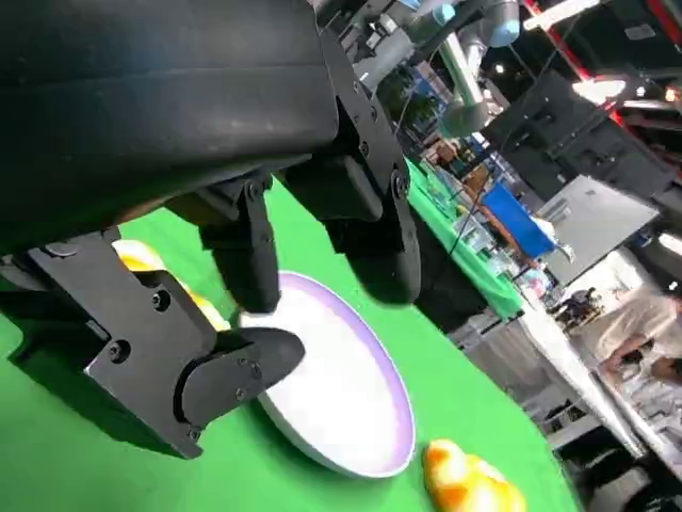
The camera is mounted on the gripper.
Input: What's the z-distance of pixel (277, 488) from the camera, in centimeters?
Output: Pixel (277, 488) sits about 25.1 cm away.
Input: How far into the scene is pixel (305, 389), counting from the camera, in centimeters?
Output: Maybe 33.4 cm.
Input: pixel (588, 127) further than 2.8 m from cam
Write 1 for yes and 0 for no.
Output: 0
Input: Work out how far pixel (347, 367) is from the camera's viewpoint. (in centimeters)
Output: Pixel (347, 367) sits about 40.0 cm away.
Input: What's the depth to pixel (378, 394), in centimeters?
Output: Estimated at 40.6 cm.
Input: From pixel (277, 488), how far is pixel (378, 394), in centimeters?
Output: They're about 17.1 cm apart.
